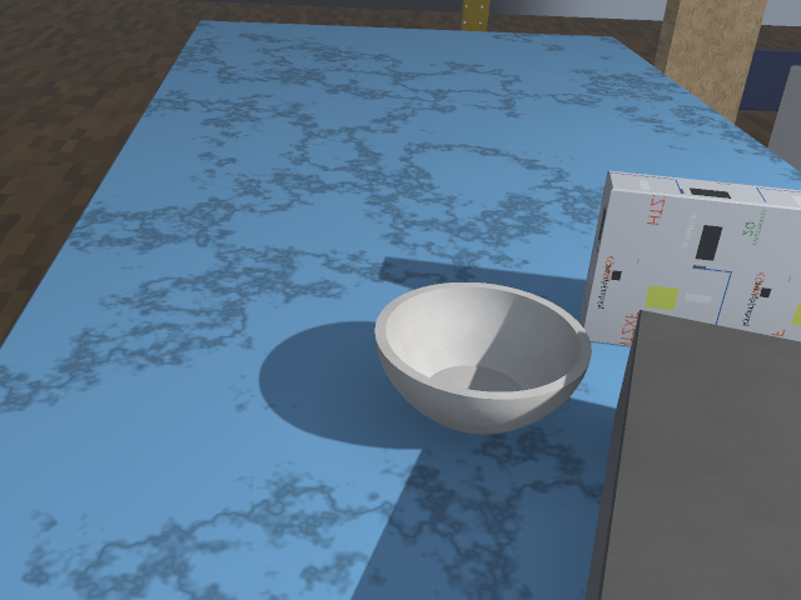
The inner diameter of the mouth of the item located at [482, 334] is 3.2 in.
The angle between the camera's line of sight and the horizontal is 30°.
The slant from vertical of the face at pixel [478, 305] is 18°.
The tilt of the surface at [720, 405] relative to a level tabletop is 0°.
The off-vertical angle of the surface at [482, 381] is 90°.
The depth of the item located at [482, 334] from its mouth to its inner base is 1.2 in.
